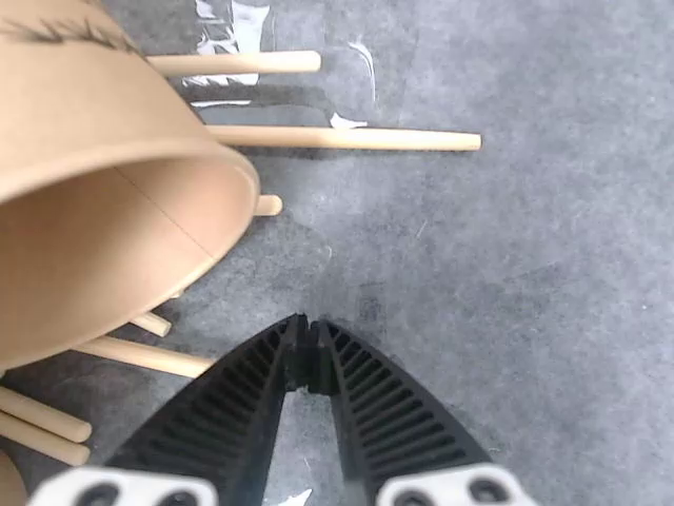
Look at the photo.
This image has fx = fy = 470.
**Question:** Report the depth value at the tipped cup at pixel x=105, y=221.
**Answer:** 5.2 inches

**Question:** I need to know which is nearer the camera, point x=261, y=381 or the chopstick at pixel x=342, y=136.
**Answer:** point x=261, y=381

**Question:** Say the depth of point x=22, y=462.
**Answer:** 5.4 inches

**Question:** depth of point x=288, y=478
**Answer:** 5.3 inches

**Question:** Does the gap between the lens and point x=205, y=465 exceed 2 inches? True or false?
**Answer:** true

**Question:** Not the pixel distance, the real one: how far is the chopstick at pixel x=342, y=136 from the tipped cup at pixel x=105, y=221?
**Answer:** 2.8 inches

